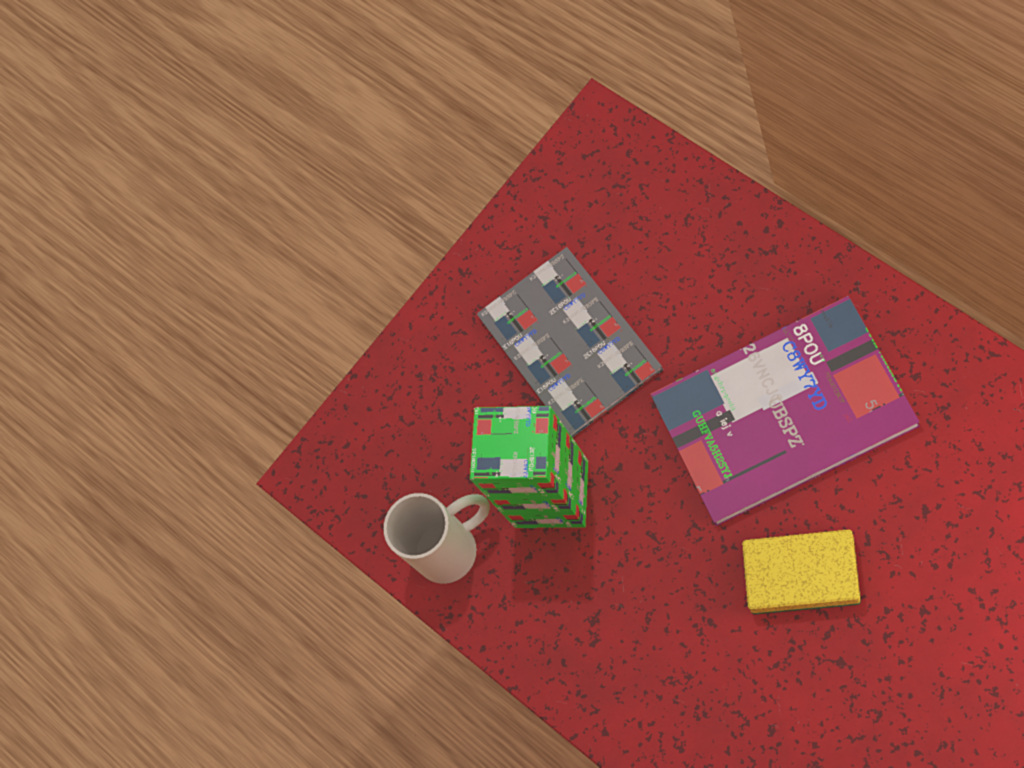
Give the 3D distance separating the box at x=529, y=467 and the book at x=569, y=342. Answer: 0.25 metres
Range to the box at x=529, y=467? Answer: 1.70 metres
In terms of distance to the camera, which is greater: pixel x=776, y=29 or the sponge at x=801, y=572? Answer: pixel x=776, y=29
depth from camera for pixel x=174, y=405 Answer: 2.81 metres
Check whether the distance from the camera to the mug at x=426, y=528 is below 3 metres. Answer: yes
